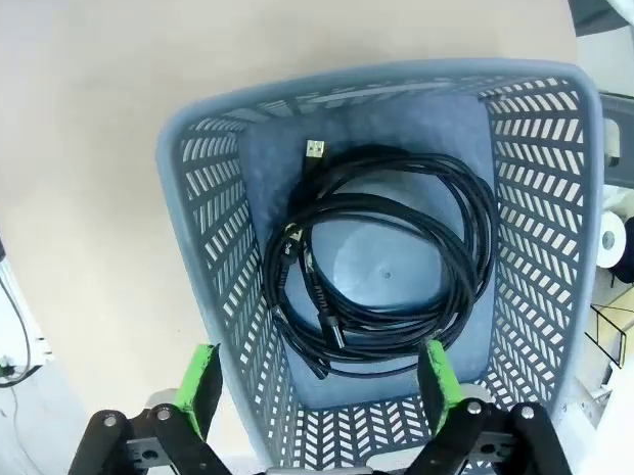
Compared with the surface at <28, 368>, is the blue-grey perforated plastic basket at <216, 331> closer to the camera? True or false?
True.
Tell me how far into the scene the surface at <210, 177> sits, measured from the camera. Roughly is fine. Reply in plain English.
Seen from the camera, the surface at <210, 177> lies at a depth of 8 inches.
If I'm looking through this camera, how far away is the surface at <191, 91>? Roughly is fine. Reply in plain English.
From the lens, the surface at <191, 91> is about 10 inches away.
